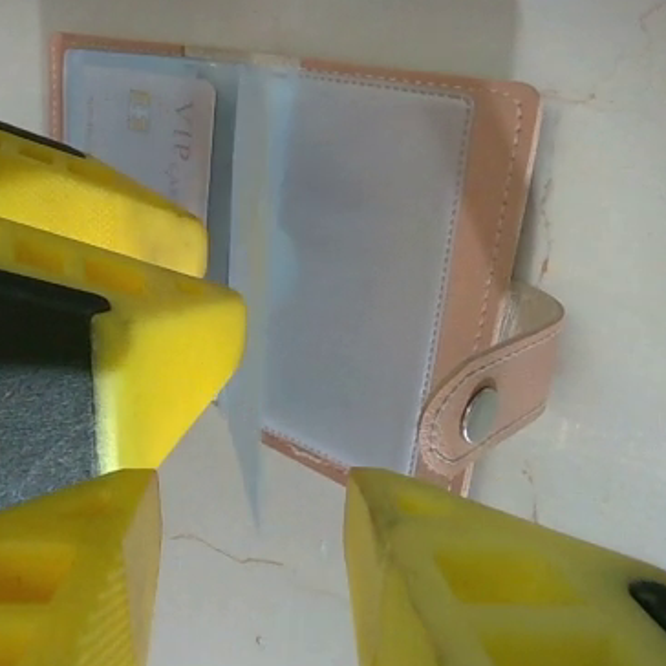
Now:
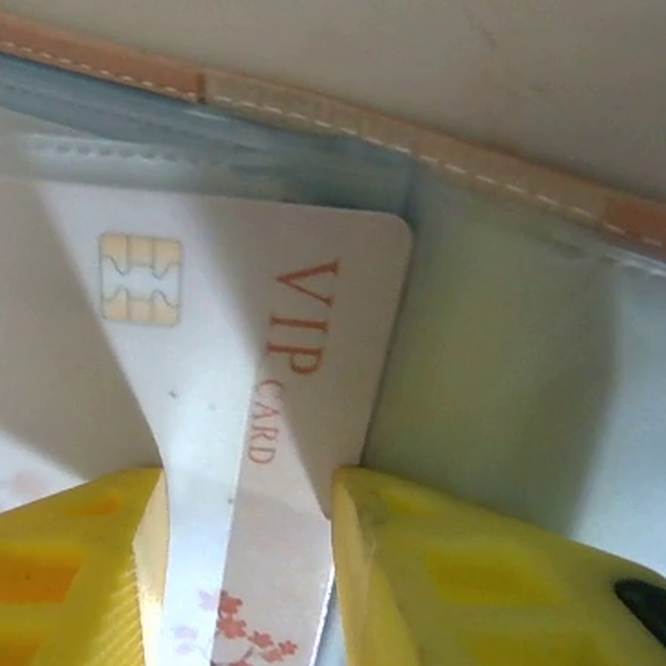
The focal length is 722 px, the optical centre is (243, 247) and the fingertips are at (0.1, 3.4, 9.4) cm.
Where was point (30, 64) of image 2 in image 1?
[119, 53]
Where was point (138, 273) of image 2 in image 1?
[138, 108]
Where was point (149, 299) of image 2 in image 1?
[140, 119]
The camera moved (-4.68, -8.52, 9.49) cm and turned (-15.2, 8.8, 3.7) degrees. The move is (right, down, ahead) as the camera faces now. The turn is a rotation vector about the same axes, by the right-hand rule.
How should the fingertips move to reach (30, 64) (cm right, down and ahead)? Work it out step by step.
Match in image 1: (119, 53)
Lens distortion: small
Without the rotation = (119, 53) rotated by (15.2, -8.8, -3.7) degrees = (-44, -174)
Shift in y = -174 - 64 = -238 px
Pixels from centre = -174 - 247 = -421 px
Depth = (focal length · move down - pixels from centre · move ahead) / shift = (722 · (-8.52) - (-421) · 9.49) / (-238) = (-6151.44 - (-3995.29)) / (-238) = -2156.15 / (-238) = 9.1 cm
Right of the camera = (x - centre x) · depth / focal length = (30 - 243) · 9.1 / 722 = -2.7 cm
Down from the camera = (y - centre y) · depth / focal length = (64 - 247) · 9.1 / 722 = -2.3 cm
Offset = (right, down, depth) - fingertips = (-2.7, -2.3, 9.1) - (0.1, 3.4, 9.4) = (-2.8, -5.7, -0.3) cm
Is that point where the fingertips would close? no
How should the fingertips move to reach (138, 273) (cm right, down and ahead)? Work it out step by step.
Match in image 1: (138, 108)
Lens distortion: small
Without the rotation = (138, 108) rotated by (15.2, -8.8, -3.7) degrees = (-12, -105)
Shift in y = -105 - 273 = -378 px
Pixels from centre = -105 - 247 = -352 px
Depth = (focal length · move down - pixels from centre · move ahead) / shift = (722 · (-8.52) - (-352) · 9.49) / (-378) = (-6151.44 - (-3340.48)) / (-378) = -2810.96 / (-378) = 7.4 cm
Right of the camera = (x - centre x) · depth / focal length = (138 - 243) · 7.4 / 722 = -1.1 cm
Down from the camera = (y - centre y) · depth / focal length = (273 - 247) · 7.4 / 722 = 0.3 cm
Offset = (right, down, depth) - fingertips = (-1.1, 0.3, 7.4) - (0.1, 3.4, 9.4) = (-1.2, -3.1, -2.0) cm
Is that point where the fingertips would close? no
